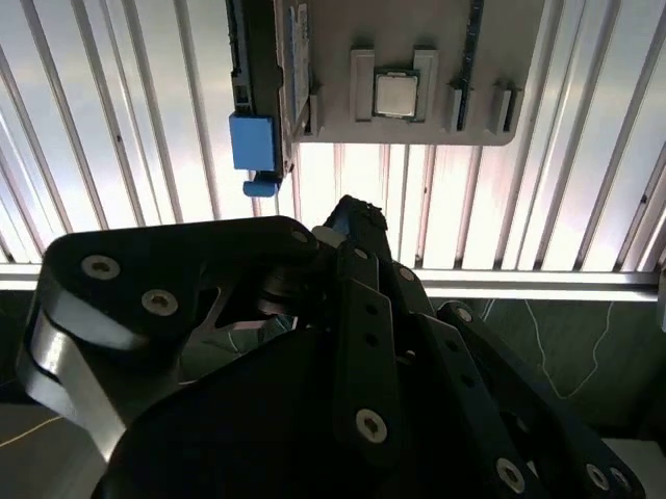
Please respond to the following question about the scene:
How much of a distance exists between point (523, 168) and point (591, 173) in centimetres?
5.9

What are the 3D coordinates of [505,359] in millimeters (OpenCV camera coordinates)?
(44, 28, 103)

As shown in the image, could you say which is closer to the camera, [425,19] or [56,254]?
[56,254]

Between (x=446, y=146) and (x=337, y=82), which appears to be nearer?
(x=337, y=82)

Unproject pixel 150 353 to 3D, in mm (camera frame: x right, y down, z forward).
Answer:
(-30, 18, 69)

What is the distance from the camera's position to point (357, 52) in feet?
1.00

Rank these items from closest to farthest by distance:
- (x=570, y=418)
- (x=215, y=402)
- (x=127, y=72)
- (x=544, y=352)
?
(x=215, y=402), (x=570, y=418), (x=127, y=72), (x=544, y=352)

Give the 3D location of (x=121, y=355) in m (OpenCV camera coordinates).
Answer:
(-0.035, 0.018, 0.069)

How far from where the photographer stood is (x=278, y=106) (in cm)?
19.5

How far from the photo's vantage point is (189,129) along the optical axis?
1.189ft

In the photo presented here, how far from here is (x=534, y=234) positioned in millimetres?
398

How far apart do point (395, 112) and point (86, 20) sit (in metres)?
0.25

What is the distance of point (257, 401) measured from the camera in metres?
0.07

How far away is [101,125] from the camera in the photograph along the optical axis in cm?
36.4

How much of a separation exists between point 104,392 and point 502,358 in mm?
88

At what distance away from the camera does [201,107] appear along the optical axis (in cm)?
35.4

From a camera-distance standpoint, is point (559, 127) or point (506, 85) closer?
point (506, 85)

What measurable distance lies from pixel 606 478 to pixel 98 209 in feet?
1.47

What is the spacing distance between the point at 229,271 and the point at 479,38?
0.906 ft

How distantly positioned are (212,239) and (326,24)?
267 mm

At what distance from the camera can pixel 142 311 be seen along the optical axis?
7.0cm

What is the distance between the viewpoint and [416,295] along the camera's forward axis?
0.393ft

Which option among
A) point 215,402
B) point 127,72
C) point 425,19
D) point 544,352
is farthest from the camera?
point 544,352
